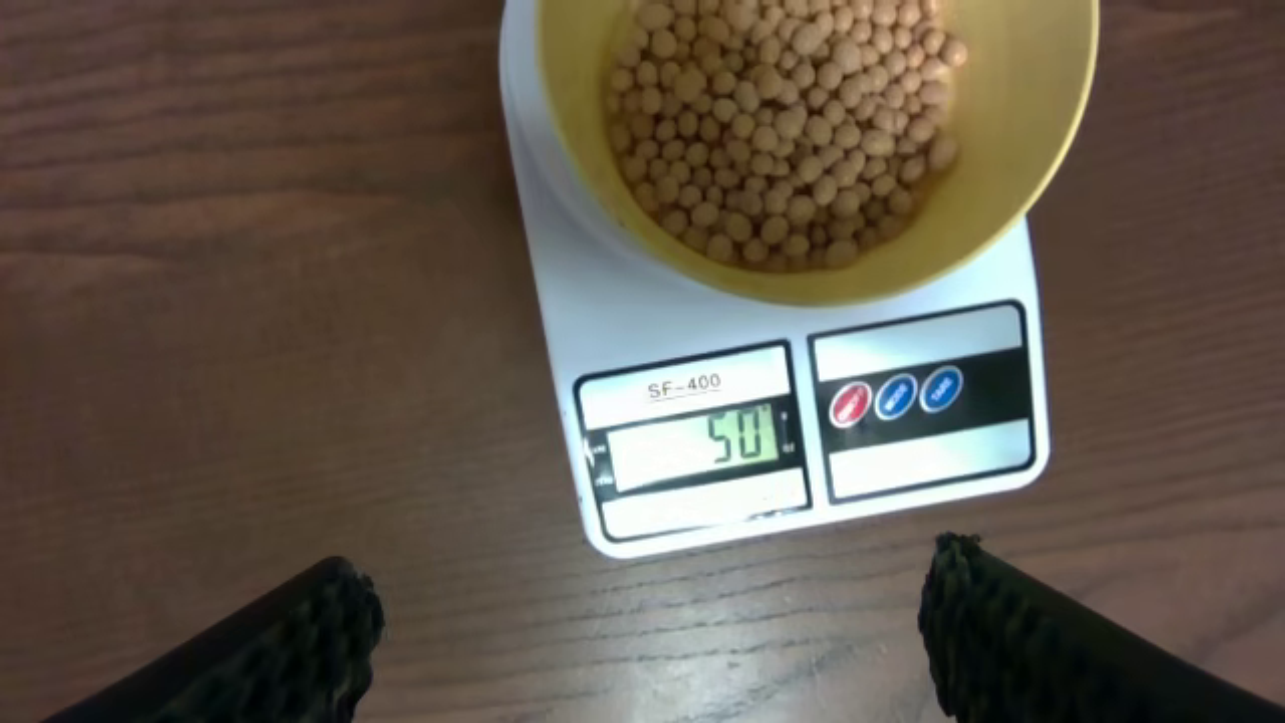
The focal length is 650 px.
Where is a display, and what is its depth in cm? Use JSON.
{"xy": [707, 442], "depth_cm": 20.4}
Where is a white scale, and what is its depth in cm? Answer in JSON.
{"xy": [765, 418], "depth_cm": 20.3}
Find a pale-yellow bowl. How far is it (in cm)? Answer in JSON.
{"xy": [1024, 79], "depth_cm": 15.1}
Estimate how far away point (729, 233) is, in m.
0.17
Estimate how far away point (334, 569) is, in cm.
9.0
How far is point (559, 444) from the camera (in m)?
0.22
